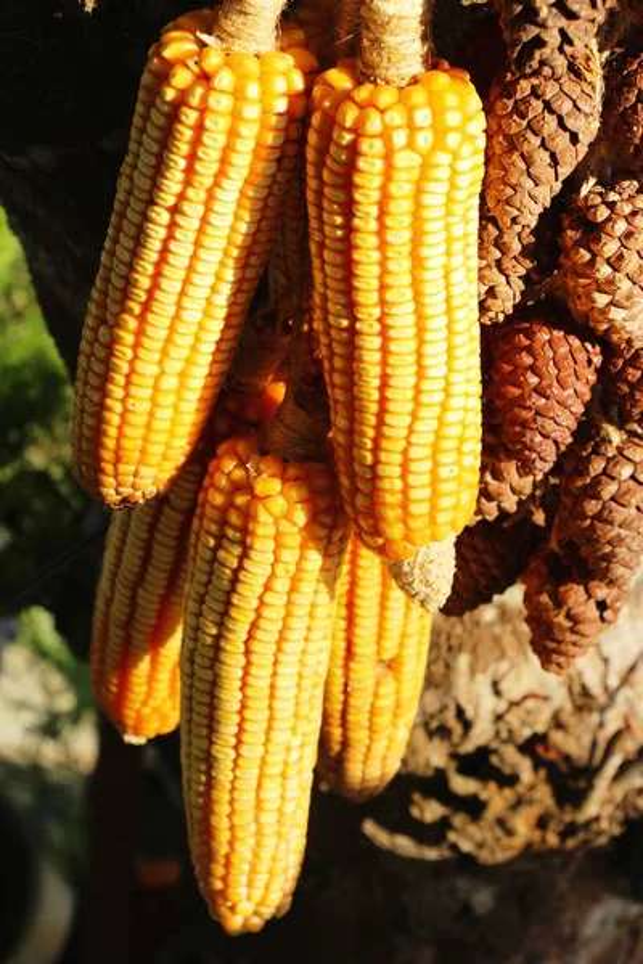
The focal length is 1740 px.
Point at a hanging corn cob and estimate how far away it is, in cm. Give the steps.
Position in the image: (259, 662)
Edge pixels: (235, 932), (288, 397)
Apparent span = √((288 − 235)² + (932 − 397)²) = 538 px
Physical span ≈ 21.2 cm
Depth = focal length × physical span / apparent span = 1740 × 21.2 / 538 = 68.6 cm
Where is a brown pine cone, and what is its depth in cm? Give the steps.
Position in the image: (531, 166)
Edge pixels: (483, 320), (569, 50)
Apparent span = √((569 − 483)² + (320 − 50)²) = 283 px
Physical span ≈ 9.5 cm
Depth = focal length × physical span / apparent span = 1740 × 9.5 / 283 = 58.4 cm
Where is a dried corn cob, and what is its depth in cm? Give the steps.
Position in the image: (399, 298)
Edge pixels: (389, 18), (409, 553)
Apparent span = √((409 − 389)² + (553 − 18)²) = 535 px
Physical span ≈ 17.8 cm
Depth = focal length × physical span / apparent span = 1740 × 17.8 / 535 = 57.9 cm
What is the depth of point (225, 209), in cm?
59.2
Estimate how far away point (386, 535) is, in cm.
61.2
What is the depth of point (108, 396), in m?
0.635
